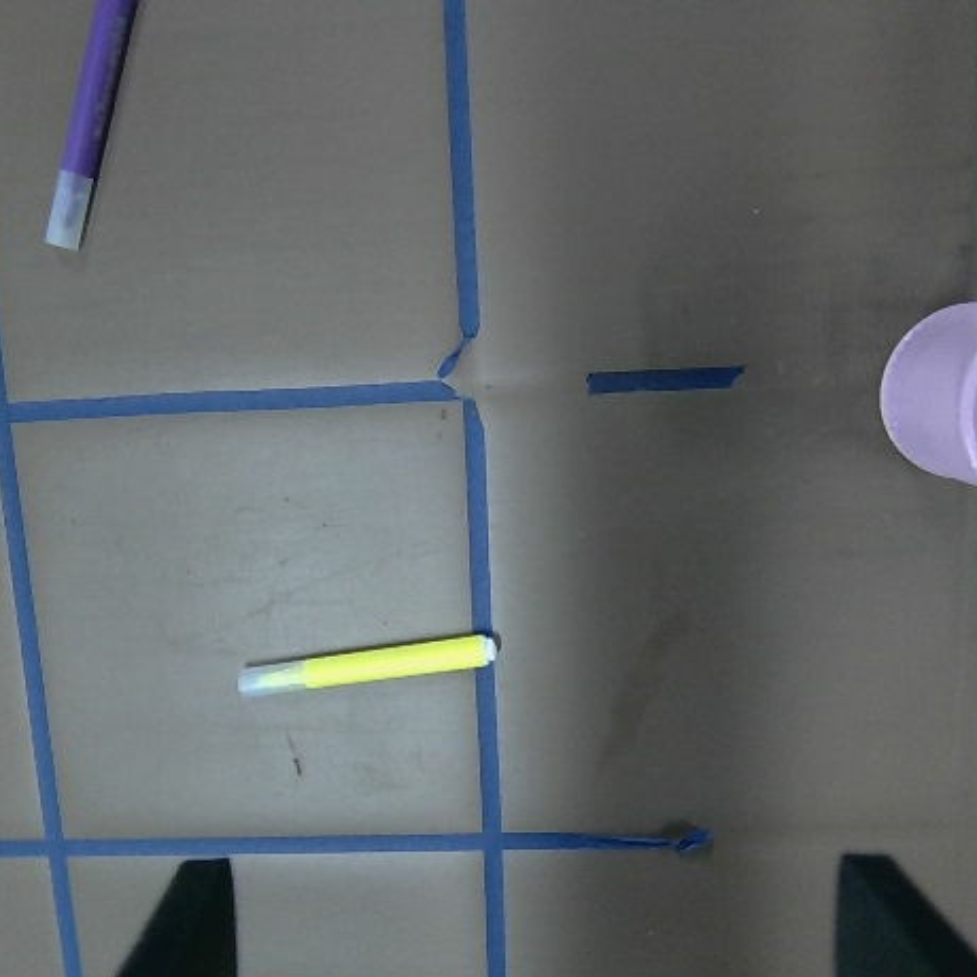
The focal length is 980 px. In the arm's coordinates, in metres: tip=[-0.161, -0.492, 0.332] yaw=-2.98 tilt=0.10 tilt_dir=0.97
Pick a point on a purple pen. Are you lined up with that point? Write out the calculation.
Purple pen: pixel (73, 192)
Spot straight below the gripper: (534, 512)
Offset right in the image ≈ -0.222 m
Offset up in the image ≈ 0.156 m
Image right, in the arm's axes = (cos(yaw), sin(yaw)) = (cos(-2.98), sin(-2.98)) = (-0.987, -0.161)
Image up, in the arm's axes = (-sin(yaw), cos(yaw)) = (0.161, -0.987)
Move = offset right * image right + offset up * image up = -0.222 * (-0.987, -0.161) + 0.156 * (0.161, -0.987) = (0.244, -0.118) m
Goal = tip + move = (-0.161, -0.492) + (0.244, -0.118) = (0.083, -0.610) m
Distance to move = sqrt(0.244^2 + (-0.118)^2) = 0.271 m
Lined up (within 0.02 m)? 0.271 >= 0.02, so no
